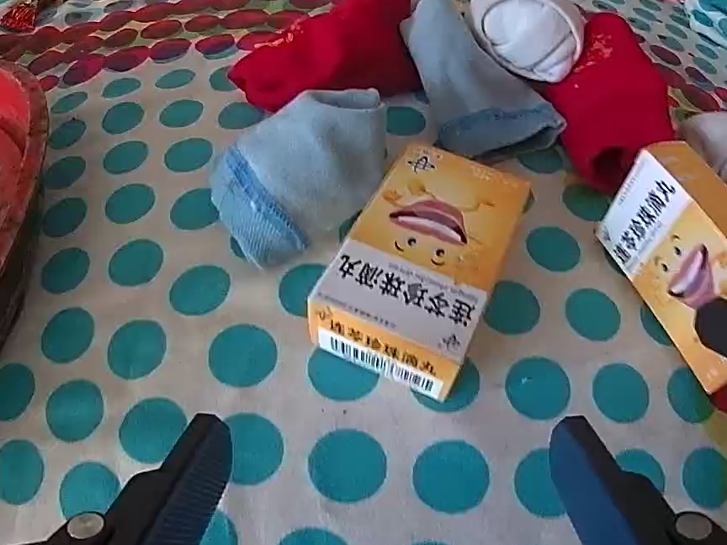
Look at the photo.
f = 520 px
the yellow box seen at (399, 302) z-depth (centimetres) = 15.8
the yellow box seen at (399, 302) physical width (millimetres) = 50
